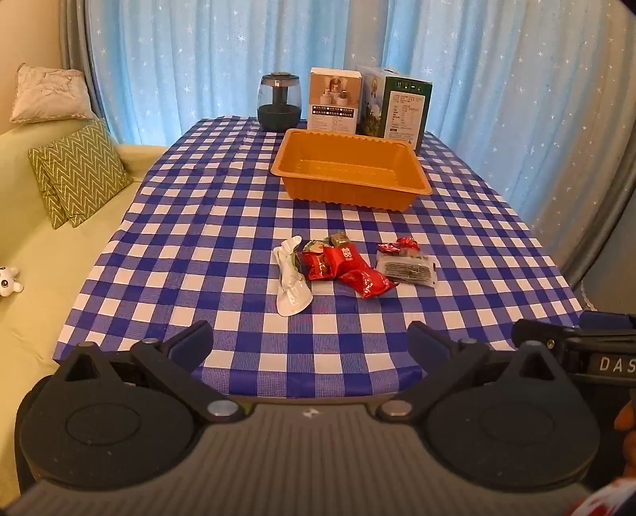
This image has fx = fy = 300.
The image puts pixel <118, 255> at a depth of 38.3 cm.
Comparing how far pixel <184, 257> and pixel <187, 193> are from the camera, the nearer is pixel <184, 257>.
The distance from the camera to pixel <548, 225> is 105.0 cm.
Of the two, pixel <182, 150> and pixel <287, 294>, the one nearest the camera is pixel <287, 294>.
The depth of pixel <135, 133> is 123.8 cm.
Pixel <118, 255> and pixel <184, 257> are 11.3 cm apart.
